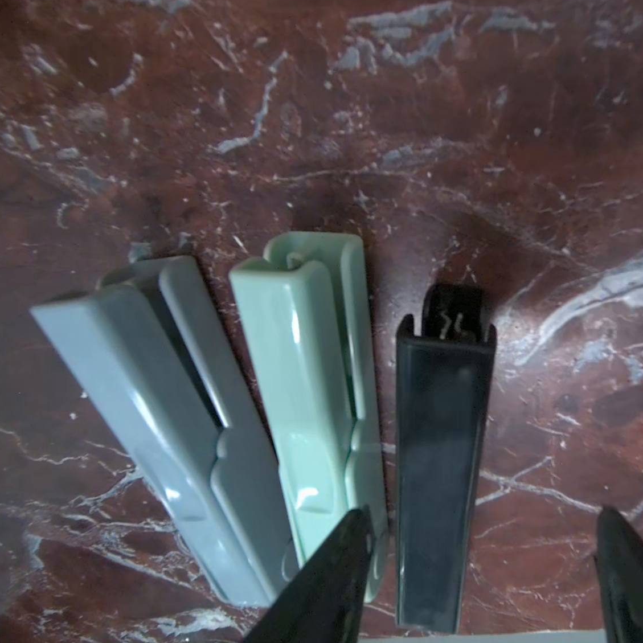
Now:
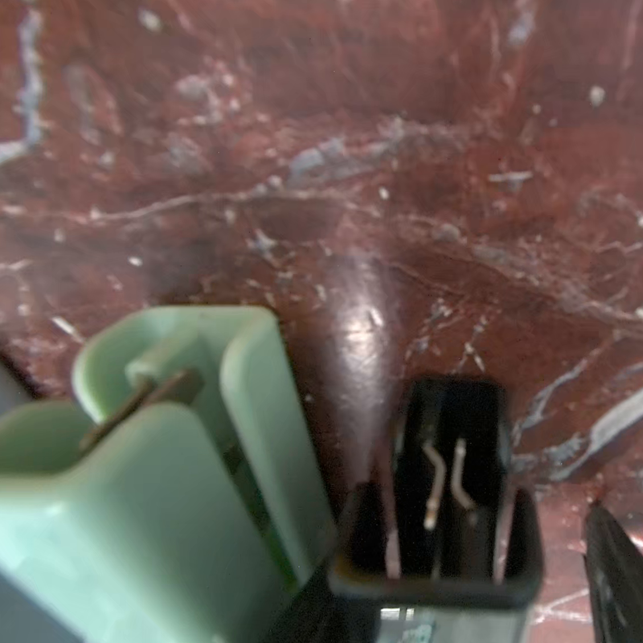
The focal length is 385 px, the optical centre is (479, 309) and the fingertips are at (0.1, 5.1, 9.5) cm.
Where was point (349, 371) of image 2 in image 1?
[398, 279]
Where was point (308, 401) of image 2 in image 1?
[372, 299]
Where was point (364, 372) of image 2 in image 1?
[406, 280]
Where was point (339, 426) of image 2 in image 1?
[386, 318]
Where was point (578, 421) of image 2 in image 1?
[531, 321]
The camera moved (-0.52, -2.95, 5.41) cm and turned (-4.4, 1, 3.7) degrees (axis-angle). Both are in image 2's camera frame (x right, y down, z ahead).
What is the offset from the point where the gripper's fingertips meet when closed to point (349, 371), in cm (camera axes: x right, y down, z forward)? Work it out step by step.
In image 1: (398, 279)
Lens distortion: small
Corrected for the turn = (398, 279) rotated by (4.4, -1, -3.7) degrees = (387, 254)
Parallax in y = 254 − 371 = -117 px
Pixels from centre = 254 − 309 = -55 px
Depth = (focal length × move down − pixels from centre × move ahead) ÷ parallax = (385 × (-2.95) − (-55) × 5.41) ÷ (-117) = (-1135.75 − (-297.55)) ÷ (-117) = -838.2 ÷ (-117) = 7.2 cm
Right of the camera = (x − centre x) × depth ÷ focal length = (349 − 479) × 7.2 ÷ 385 = -2.4 cm
Down from the camera = (y − centre y) × depth ÷ focal length = (371 − 309) × 7.2 ÷ 385 = 1.2 cm
Offset = (right, down, depth) − fingertips = (-2.4, 1.2, 7.2) − (0.1, 5.1, 9.5) = (-2.5, -3.9, -2.3) cm
If I closed now, would that point be between the fingertips? no
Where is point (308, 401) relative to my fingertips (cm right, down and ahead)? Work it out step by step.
In image 1: (372, 299)
Lens distortion: small
Corrected for the turn = (372, 299) rotated by (4.4, -1, -3.7) degrees = (363, 276)
Parallax in y = 276 − 401 = -125 px
Pixels from centre = 276 − 309 = -33 px
Depth = (focal length × move down − pixels from centre × move ahead) ÷ parallax = (385 × (-2.95) − (-33) × 5.41) ÷ (-125) = (-1135.75 − (-178.53)) ÷ (-125) = -957.22 ÷ (-125) = 7.7 cm
Right of the camera = (x − centre x) × depth ÷ focal length = (308 − 479) × 7.7 ÷ 385 = -3.4 cm
Down from the camera = (y − centre y) × depth ÷ focal length = (401 − 309) × 7.7 ÷ 385 = 1.8 cm
Offset = (right, down, depth) − fingertips = (-3.4, 1.8, 7.7) − (0.1, 5.1, 9.5) = (-3.5, -3.3, -1.8) cm
If I closed now, would that point be between the fingertips? no
